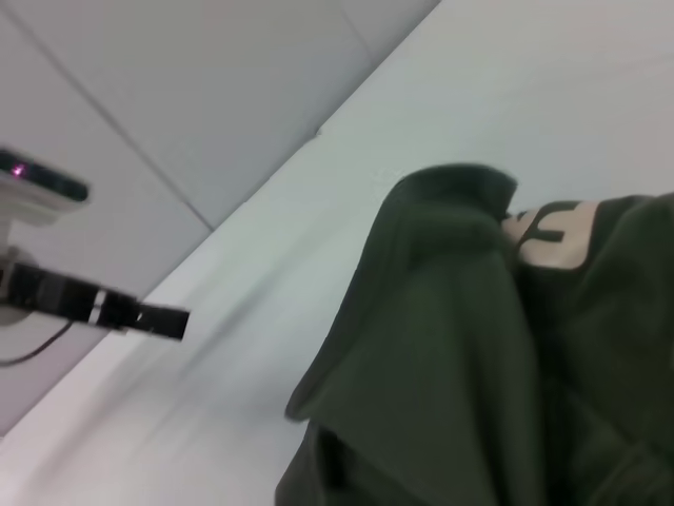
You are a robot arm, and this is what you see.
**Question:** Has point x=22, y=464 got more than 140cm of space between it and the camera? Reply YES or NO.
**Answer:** NO

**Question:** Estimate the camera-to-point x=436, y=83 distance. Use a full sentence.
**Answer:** Point x=436, y=83 lies at roughly 78cm from the camera.

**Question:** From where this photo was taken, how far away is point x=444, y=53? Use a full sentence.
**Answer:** The camera is separated from point x=444, y=53 by 85cm.

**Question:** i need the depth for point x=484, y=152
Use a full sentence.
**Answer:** Point x=484, y=152 appears at a camera distance of 55cm.

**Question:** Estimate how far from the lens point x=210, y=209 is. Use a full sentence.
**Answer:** The camera is separated from point x=210, y=209 by 89cm.

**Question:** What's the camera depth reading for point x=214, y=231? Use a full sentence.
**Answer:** Relative to the camera, point x=214, y=231 sits at a depth of 89cm.

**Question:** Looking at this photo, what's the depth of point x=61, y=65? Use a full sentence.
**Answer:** Looking through the camera, point x=61, y=65 is about 78cm away.

